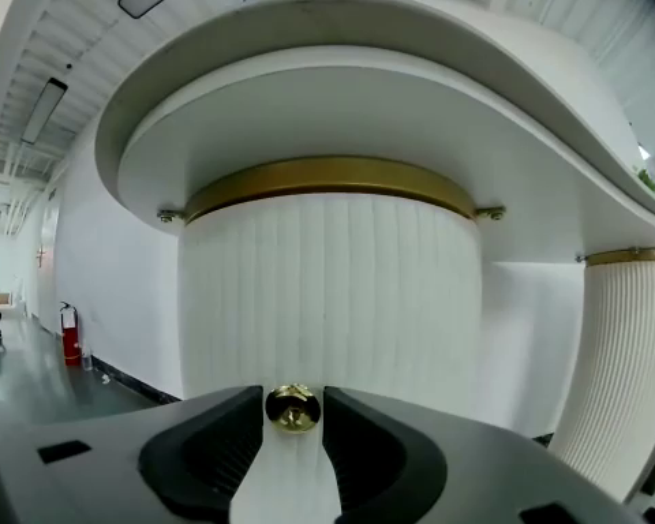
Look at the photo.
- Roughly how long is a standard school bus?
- About 11 to 12 metres
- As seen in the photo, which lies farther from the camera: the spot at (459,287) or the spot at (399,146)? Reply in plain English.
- It's the spot at (459,287).
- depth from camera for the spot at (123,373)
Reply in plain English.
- It's about 73.1 centimeters away.
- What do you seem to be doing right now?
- I seem to be reaching to grip a round gold knob, perhaps to pull something open.
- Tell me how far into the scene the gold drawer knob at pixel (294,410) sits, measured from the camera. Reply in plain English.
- 9.4 centimeters from the camera.
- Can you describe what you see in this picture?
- My two black gripper fingers are on either side of a shiny gold knob, in front of a white ribbed piece with a gold band, with a white wall and a red fire extinguisher off to the left.
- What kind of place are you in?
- An indoor room with white walls
